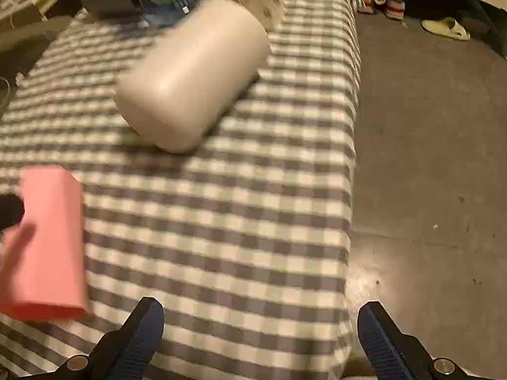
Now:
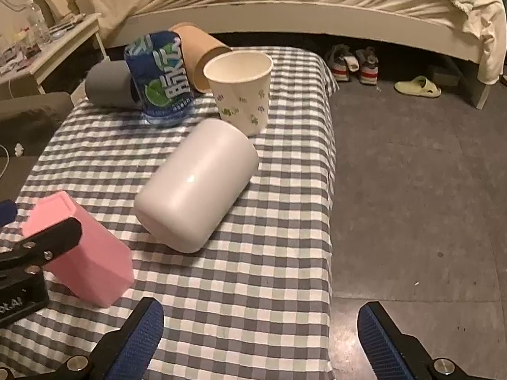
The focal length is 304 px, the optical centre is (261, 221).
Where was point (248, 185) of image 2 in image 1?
[257, 79]
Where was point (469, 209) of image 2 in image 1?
[493, 158]
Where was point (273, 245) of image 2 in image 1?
[283, 146]
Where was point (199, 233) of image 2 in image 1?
[192, 125]
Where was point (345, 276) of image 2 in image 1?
[361, 209]
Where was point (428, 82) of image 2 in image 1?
[457, 25]
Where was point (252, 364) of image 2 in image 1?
[248, 293]
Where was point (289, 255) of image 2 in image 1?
[302, 158]
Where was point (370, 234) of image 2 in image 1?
[389, 168]
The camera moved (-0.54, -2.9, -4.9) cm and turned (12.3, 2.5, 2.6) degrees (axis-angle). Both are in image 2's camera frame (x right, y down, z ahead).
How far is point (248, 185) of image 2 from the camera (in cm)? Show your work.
Match in image 1: (257, 79)
Lens distortion: too large to triangulate
Depth by eye ≈ 30.1 cm
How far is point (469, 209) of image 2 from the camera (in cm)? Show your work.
Match in image 1: (493, 158)
Lens distortion: too large to triangulate
Depth by eye ≈ 86.7 cm
